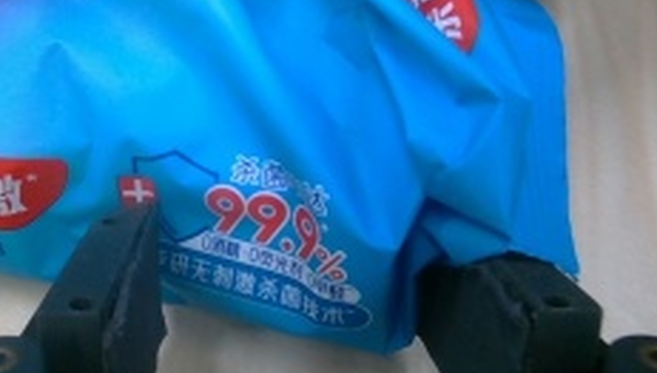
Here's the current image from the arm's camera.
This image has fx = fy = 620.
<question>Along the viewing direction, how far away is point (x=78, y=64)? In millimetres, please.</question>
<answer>approximately 83 millimetres</answer>
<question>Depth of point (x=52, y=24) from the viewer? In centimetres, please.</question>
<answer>approximately 8.3 centimetres</answer>
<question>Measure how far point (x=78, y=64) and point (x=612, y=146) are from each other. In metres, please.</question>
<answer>approximately 0.117 metres</answer>
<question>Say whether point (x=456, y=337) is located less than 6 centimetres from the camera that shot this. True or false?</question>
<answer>false</answer>
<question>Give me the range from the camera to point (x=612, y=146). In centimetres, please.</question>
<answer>approximately 14.8 centimetres</answer>
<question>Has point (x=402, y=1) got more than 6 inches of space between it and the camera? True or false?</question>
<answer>false</answer>
